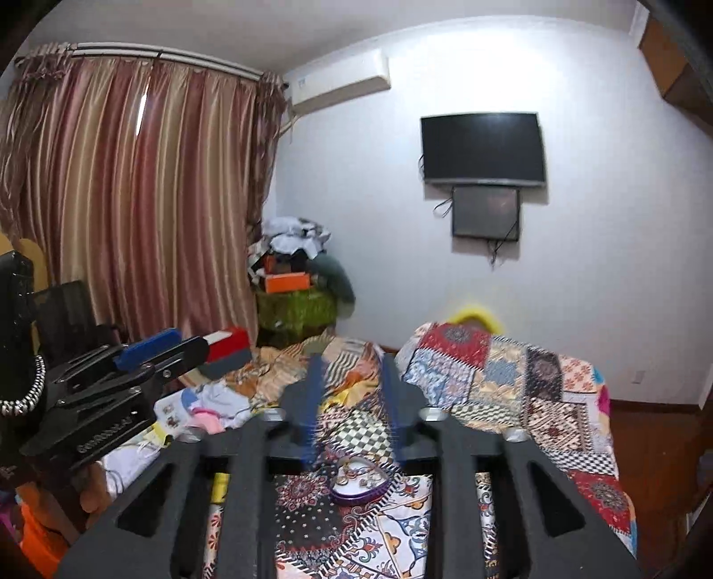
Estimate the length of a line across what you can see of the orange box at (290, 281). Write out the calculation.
True size ≈ 28.8 cm
Edge pixels: (265, 284), (310, 280)
Size in the image = sqrt((310 - 265)^2 + (284 - 280)^2) = 45 px
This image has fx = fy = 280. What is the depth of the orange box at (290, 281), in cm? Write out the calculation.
Depth = focal length * true size / size in the image = 280 * 28.8 / 45 = 179.2 cm
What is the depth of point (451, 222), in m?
1.527
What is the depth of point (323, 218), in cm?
205.0
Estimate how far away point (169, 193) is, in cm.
147.1
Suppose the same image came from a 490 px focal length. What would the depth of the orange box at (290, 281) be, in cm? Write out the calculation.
Depth = focal length * true size / size in the image = 490 * 28.8 / 45 = 313.6 cm
